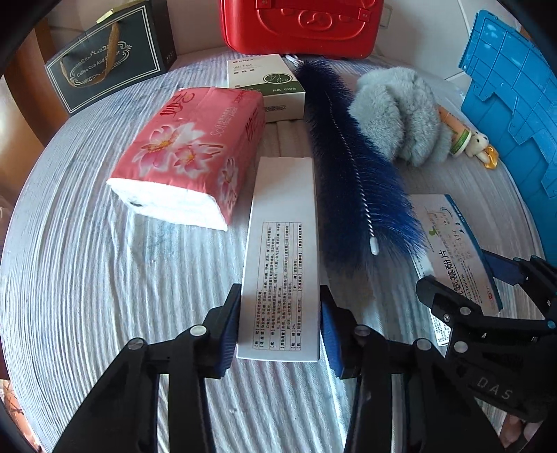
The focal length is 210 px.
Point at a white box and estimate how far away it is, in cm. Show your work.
Position in the image: (282, 258)
Edges: (245, 258), (318, 260)
Size in the image = √((318 − 245)² + (260 − 258)²) = 73 px
Real size ≈ 3.9 cm
Depth = focal length × real size ÷ size in the image = 210 × 3.9 ÷ 73 = 11.2 cm
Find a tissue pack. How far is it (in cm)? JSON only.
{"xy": [195, 153], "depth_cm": 11.5}
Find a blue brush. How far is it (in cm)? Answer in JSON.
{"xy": [352, 167], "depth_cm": 15.8}
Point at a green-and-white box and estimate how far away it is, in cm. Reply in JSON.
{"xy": [268, 83], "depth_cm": 18.1}
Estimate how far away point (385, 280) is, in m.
0.138
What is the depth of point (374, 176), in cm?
14.7
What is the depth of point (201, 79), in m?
0.258
